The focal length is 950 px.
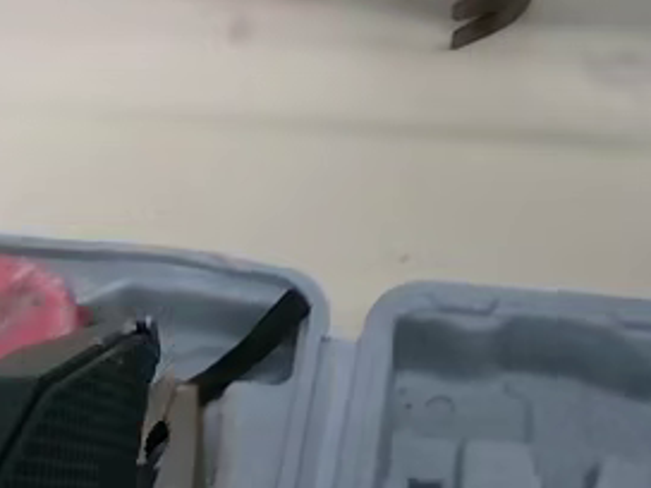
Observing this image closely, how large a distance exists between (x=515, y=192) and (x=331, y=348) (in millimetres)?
89

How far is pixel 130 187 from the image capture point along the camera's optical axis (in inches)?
10.90

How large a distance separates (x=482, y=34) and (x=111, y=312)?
17.3 cm

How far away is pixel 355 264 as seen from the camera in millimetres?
252

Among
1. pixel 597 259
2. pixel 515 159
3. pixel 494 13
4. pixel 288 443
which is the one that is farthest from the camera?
pixel 494 13

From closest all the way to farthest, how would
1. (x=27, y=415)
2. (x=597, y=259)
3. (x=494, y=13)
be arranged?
(x=27, y=415) → (x=597, y=259) → (x=494, y=13)

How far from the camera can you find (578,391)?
0.214 meters

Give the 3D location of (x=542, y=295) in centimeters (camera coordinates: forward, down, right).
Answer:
(21.8, 1.2, 5.1)

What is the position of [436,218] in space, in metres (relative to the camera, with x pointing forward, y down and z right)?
(0.264, -0.007, 0.032)

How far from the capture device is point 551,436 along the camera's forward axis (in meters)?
0.204

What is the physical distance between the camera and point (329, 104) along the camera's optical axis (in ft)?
0.998

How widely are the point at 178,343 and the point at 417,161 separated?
3.87 inches

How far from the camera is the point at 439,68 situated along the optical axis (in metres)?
0.317

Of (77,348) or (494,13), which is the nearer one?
(77,348)

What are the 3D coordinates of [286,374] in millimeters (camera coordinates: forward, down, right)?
(215, 30, -9)

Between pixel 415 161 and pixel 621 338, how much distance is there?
0.308 feet

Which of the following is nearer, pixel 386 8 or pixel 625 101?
pixel 625 101

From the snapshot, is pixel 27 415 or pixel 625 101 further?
pixel 625 101

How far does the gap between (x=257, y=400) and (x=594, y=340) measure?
0.259ft

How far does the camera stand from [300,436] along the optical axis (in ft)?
0.643

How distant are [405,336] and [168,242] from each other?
7.8cm

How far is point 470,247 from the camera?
0.840 ft

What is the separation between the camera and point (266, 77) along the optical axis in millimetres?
314
